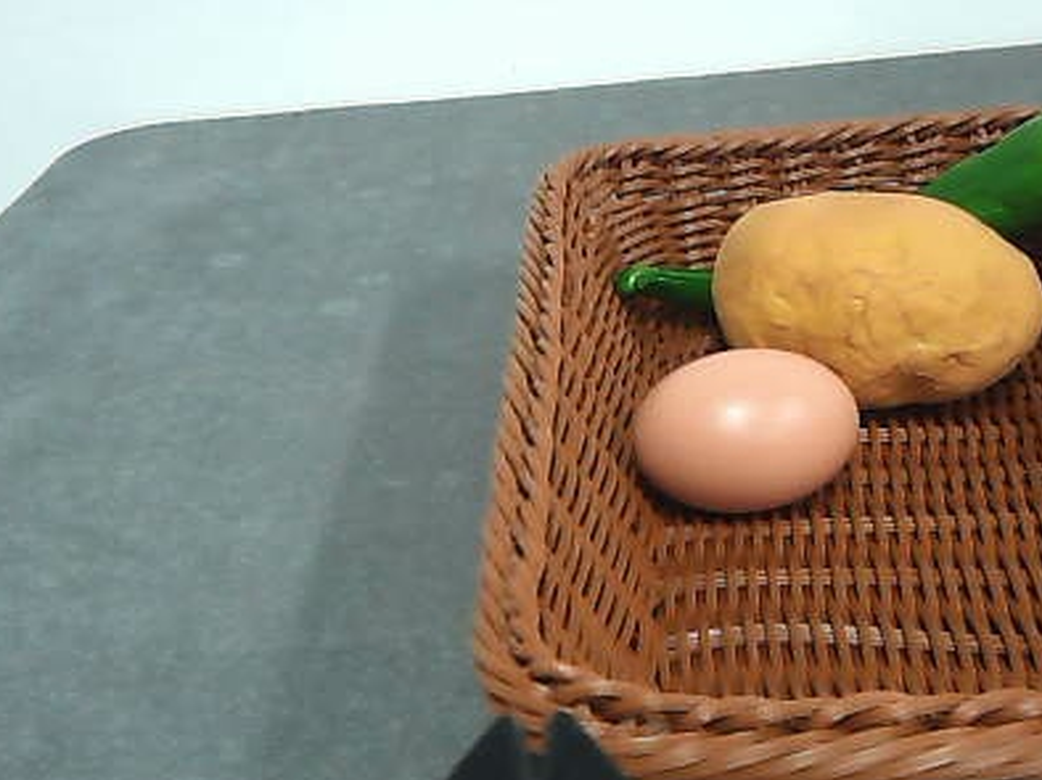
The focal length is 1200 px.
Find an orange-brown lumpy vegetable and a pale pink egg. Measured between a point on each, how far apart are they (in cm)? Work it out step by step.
Orange-brown lumpy vegetable: at (881, 294), depth ≈ 32.6 cm
Pale pink egg: at (747, 429), depth ≈ 30.3 cm
Gap across the image ≈ 5.5 cm
Depth gap = 32.6 - 30.3 = 2.3 cm
Straight-line distance = sqrt(gap across the image^2 + depth gap^2) = sqrt(5.5^2 + 2.3^2) = 6.0 cm
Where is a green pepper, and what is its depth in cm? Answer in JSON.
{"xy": [1038, 165], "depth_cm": 36.8}
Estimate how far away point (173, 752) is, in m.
0.29
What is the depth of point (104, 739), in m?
0.29
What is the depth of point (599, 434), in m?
0.31
